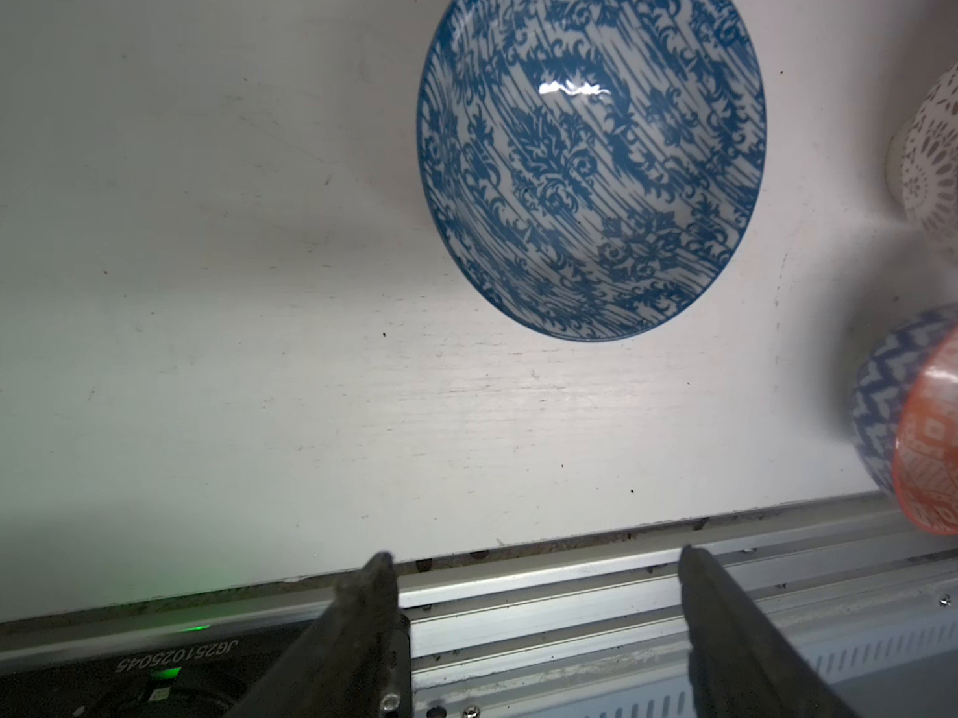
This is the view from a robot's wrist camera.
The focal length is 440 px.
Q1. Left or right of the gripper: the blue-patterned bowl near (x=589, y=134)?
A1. right

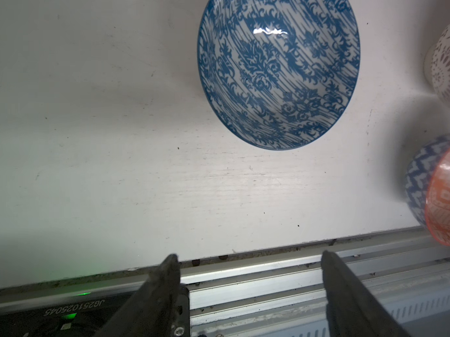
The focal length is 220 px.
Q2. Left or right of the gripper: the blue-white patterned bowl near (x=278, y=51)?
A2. right

